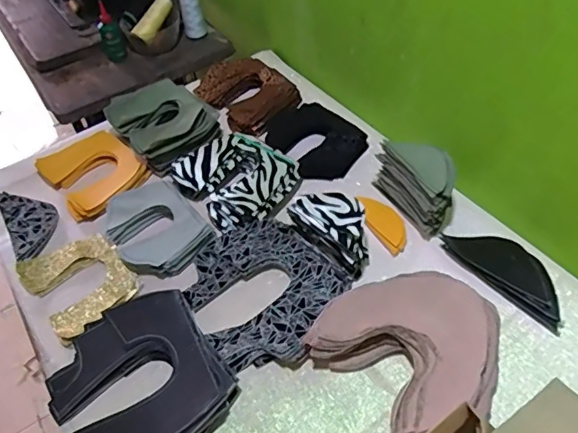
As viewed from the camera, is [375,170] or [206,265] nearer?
[206,265]

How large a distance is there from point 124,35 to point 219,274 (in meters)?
0.63

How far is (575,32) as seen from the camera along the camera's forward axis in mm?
531

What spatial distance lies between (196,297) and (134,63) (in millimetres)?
633

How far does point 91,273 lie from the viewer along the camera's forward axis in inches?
27.87

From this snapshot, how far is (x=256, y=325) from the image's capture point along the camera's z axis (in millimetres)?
625

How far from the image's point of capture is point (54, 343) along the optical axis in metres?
0.64

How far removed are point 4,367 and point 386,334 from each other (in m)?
1.23

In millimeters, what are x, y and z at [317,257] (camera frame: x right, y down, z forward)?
(35, 53, 675)

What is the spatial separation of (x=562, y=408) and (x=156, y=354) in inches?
17.36

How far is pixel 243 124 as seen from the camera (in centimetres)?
88.1

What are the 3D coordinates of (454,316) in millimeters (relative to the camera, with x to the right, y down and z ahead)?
(184, 112, 597)

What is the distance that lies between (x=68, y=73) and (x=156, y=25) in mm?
205

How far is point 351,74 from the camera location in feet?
2.79

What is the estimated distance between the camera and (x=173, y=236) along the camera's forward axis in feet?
2.31

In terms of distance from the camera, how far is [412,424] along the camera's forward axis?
519 mm

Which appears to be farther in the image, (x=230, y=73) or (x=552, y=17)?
(x=230, y=73)

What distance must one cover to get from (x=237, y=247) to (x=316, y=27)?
0.43 m

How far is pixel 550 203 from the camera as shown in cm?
63.4

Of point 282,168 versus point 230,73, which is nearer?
point 282,168

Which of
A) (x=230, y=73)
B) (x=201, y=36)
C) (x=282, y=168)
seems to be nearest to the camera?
(x=282, y=168)

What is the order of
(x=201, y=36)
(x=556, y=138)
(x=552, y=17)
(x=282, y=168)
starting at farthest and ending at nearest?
(x=201, y=36) > (x=282, y=168) > (x=556, y=138) > (x=552, y=17)

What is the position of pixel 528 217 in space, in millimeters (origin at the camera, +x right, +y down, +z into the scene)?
(295, 1, 666)
